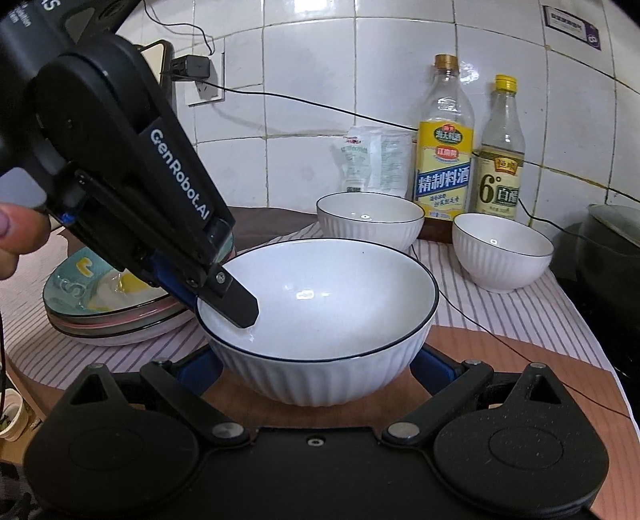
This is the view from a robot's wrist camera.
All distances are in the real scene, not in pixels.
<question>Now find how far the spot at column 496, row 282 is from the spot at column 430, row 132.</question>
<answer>204 millimetres</answer>
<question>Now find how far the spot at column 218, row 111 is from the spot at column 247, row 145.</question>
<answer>91 millimetres</answer>
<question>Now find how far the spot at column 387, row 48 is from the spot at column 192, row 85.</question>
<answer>349 millimetres</answer>
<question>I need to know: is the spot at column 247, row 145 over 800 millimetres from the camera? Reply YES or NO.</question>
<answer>NO</answer>
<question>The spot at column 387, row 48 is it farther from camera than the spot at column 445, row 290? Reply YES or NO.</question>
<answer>YES</answer>
